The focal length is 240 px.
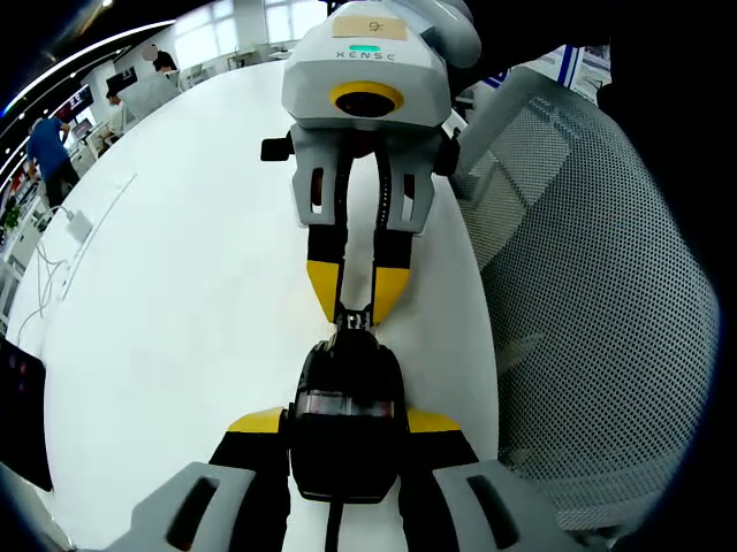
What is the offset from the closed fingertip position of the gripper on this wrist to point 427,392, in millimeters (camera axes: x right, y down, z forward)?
(48, 15, 42)

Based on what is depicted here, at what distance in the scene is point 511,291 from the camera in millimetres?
201

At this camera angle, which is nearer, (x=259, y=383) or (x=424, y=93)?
(x=424, y=93)

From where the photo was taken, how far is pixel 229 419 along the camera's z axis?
141 mm

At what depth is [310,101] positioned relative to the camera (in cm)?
8.1

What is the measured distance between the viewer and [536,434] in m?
0.130

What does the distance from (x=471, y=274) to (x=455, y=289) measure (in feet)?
0.086

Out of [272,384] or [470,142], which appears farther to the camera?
[470,142]

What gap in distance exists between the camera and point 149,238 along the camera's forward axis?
0.220 m

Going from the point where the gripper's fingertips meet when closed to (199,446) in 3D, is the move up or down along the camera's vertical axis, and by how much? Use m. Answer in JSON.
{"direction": "down", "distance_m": 0.058}

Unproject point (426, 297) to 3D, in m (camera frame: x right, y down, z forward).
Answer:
(0.058, 0.006, 0.195)

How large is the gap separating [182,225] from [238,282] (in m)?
0.128

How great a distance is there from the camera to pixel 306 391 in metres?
0.085

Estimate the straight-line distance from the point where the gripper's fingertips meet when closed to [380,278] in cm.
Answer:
7.7

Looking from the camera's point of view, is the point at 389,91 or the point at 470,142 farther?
the point at 470,142

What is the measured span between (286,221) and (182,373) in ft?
0.560

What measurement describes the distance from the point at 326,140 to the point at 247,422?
15.3 centimetres

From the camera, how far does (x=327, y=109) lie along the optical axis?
8.8cm

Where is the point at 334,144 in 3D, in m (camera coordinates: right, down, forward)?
(-0.013, -0.088, 0.129)

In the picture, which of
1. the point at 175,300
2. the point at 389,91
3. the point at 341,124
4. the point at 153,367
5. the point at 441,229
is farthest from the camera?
the point at 441,229

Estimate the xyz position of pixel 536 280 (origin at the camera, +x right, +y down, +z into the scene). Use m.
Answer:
(0.162, -0.009, 0.177)

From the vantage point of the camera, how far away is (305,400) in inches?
3.25

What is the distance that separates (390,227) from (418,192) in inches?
1.07

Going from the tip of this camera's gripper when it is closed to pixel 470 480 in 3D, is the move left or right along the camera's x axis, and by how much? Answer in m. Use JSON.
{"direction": "right", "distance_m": 0.028}

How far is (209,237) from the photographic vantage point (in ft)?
0.718

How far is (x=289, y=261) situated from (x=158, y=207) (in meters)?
0.244

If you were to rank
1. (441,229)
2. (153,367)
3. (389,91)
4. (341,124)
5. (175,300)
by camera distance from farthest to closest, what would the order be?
(441,229)
(175,300)
(153,367)
(341,124)
(389,91)
